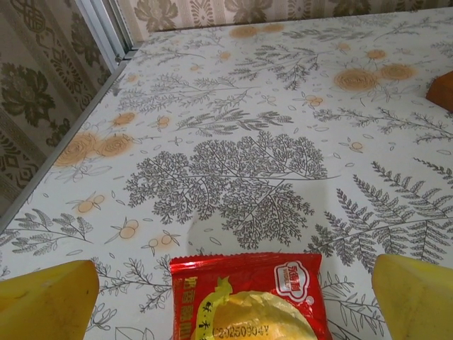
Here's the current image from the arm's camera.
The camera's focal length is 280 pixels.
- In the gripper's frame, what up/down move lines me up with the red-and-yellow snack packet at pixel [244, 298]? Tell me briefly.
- Move the gripper 4.4 centimetres down.
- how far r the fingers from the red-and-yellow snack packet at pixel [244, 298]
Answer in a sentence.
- The fingertips are 5.1 centimetres from the red-and-yellow snack packet at pixel [244, 298].
